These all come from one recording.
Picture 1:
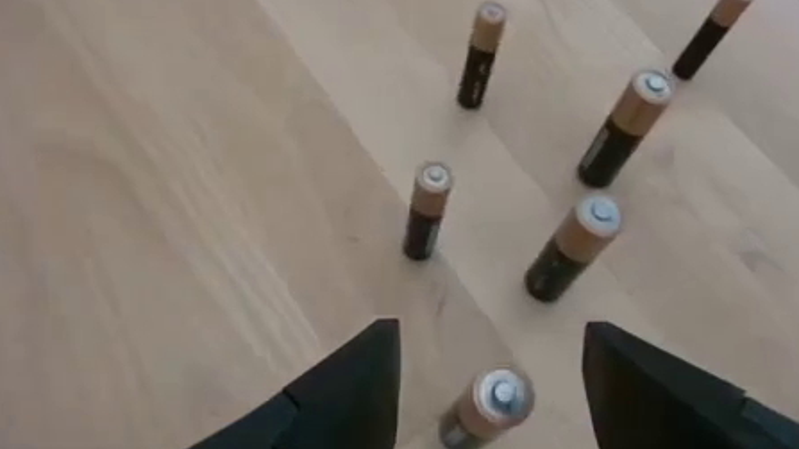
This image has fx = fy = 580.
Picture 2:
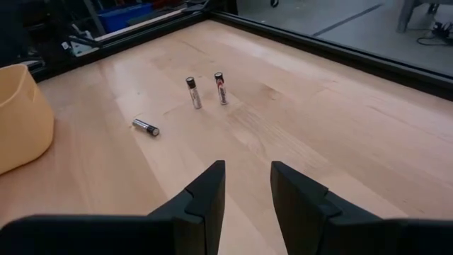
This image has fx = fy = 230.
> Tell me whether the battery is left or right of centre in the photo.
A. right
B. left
B
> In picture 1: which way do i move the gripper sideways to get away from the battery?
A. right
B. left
B
